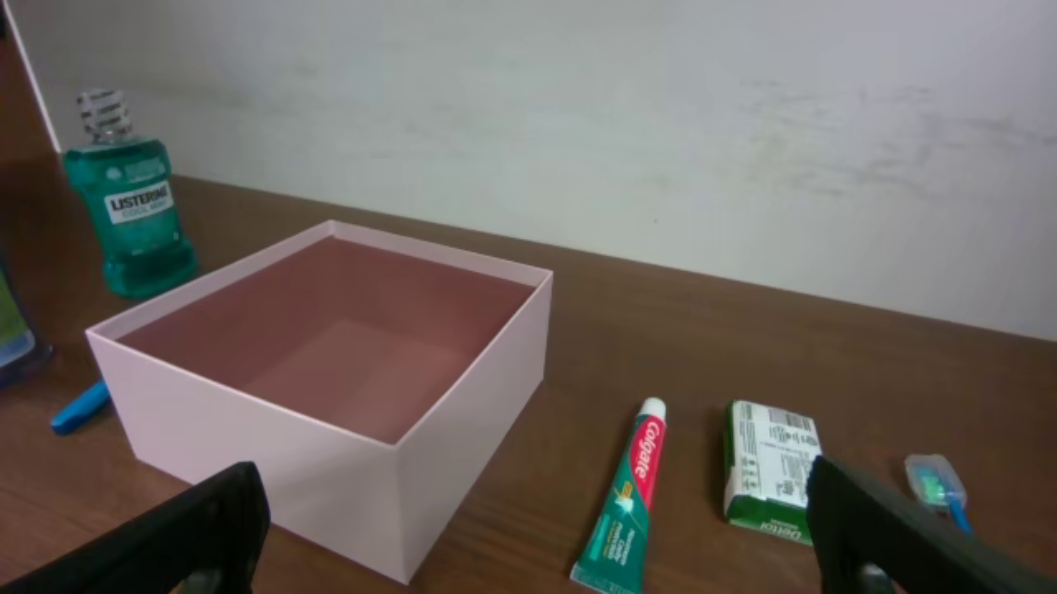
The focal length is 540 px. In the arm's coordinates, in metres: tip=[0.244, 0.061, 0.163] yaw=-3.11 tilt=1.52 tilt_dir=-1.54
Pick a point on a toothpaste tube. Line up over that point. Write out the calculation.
Toothpaste tube: at (606, 570)
Going straight down, the gripper lands: below the picture
Gap right in the picture ≈ 0.050 m
Gap up in the picture ≈ 0.102 m
Picture right, in the arm's axes = (cos(yaw), sin(yaw)) = (cos(-3.11), sin(-3.11)) = (-1.000, -0.032)
Picture up, in the arm's axes = (-sin(yaw), cos(yaw)) = (0.032, -1.000)
Move = gap right × picture right + gap up × picture up = 0.050 × (-1.000, -0.032) + 0.102 × (0.032, -1.000) = (-0.047, -0.104) m
Target = tip + move = (0.244, 0.061) + (-0.047, -0.104) = (0.197, -0.043) m
Distance to move = √((-0.047)² + (-0.104)²) = 0.114 m
Lined up already (within 0.02 m)? 0.114 ≥ 0.02, so no
